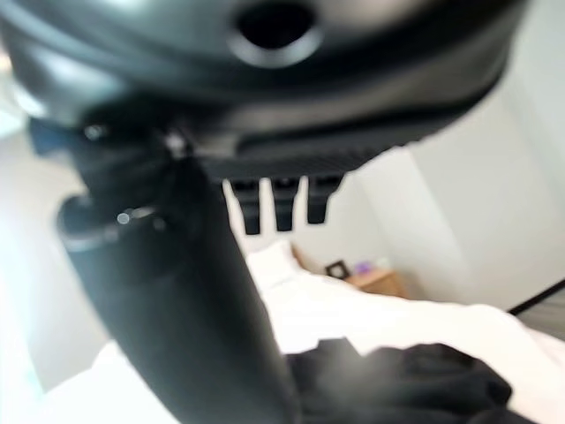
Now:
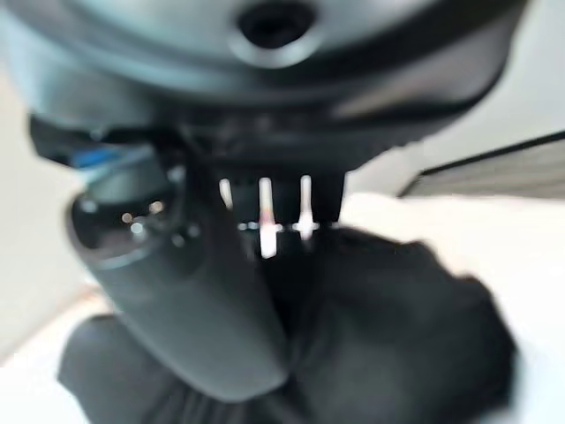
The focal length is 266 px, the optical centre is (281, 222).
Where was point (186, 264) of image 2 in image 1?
on the gripper
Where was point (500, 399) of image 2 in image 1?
out of view
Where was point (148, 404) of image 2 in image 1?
out of view
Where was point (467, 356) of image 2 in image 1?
out of view
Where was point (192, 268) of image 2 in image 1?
on the gripper
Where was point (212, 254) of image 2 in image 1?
on the gripper
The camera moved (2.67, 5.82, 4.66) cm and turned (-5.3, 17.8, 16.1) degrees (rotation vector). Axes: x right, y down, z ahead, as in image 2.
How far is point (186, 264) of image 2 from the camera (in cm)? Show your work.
Same point in image 1: it moves with the camera, so can't triangulate
Depth by eye ≈ 6.9 cm
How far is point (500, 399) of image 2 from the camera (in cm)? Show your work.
Same point in image 1: out of view, so can't triangulate
Depth by eye ≈ 12.0 cm
